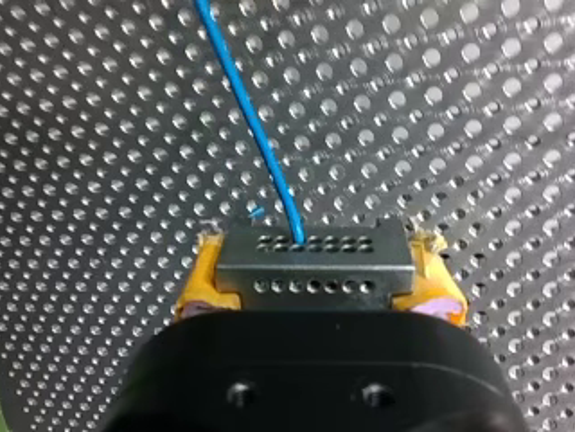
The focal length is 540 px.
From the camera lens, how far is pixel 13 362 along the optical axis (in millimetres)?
499

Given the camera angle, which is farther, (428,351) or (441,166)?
(441,166)

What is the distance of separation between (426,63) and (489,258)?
0.12 metres

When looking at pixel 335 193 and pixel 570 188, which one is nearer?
pixel 570 188

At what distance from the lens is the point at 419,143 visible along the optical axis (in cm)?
30.9

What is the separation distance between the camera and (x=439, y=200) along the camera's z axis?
31.8cm

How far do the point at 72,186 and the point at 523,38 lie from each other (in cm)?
31.6

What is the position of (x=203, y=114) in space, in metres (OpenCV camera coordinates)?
(-0.053, -0.064, 0.347)

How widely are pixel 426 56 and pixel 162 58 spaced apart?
162 mm

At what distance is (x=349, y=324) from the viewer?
89mm

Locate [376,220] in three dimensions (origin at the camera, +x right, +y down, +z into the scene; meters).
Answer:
(0.055, 0.003, 0.331)

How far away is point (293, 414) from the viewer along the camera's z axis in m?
0.07

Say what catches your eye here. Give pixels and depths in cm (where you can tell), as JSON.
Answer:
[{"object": "perforated metal counter", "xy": [561, 135], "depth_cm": 28.5}, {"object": "thin blue cable", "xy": [257, 126]}, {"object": "grey metal connector block", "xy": [311, 270], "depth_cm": 11.5}]

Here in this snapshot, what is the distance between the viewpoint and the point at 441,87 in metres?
0.30

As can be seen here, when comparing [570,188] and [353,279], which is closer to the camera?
[353,279]

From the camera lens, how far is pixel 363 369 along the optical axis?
7.9 centimetres

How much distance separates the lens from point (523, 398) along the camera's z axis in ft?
1.13

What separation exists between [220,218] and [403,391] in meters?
0.30
